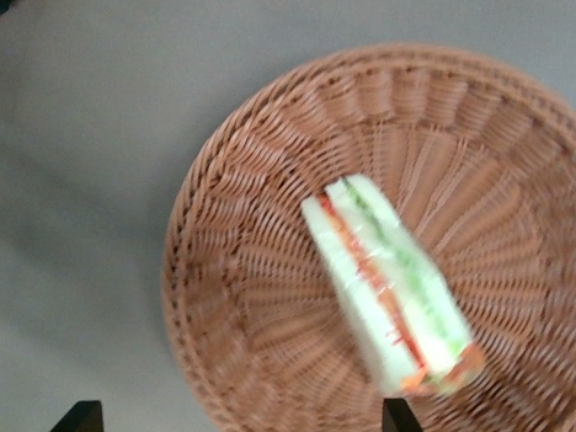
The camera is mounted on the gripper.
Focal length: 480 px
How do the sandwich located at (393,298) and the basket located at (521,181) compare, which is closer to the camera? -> That's the sandwich.
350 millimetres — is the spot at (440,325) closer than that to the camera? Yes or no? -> Yes.
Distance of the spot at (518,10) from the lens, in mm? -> About 316 millimetres from the camera.
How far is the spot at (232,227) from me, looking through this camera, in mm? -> About 332 millimetres from the camera.
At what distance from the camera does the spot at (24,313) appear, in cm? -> It's roughly 37.7 centimetres from the lens.
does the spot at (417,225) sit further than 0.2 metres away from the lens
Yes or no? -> Yes.
